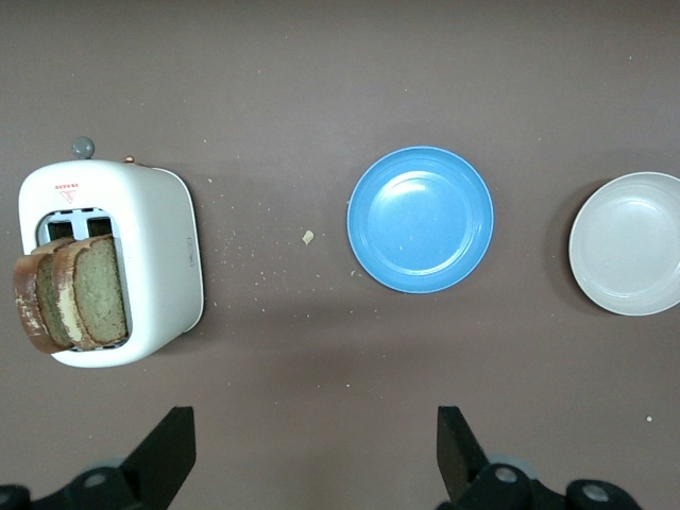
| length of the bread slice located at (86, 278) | 10.4 centimeters |
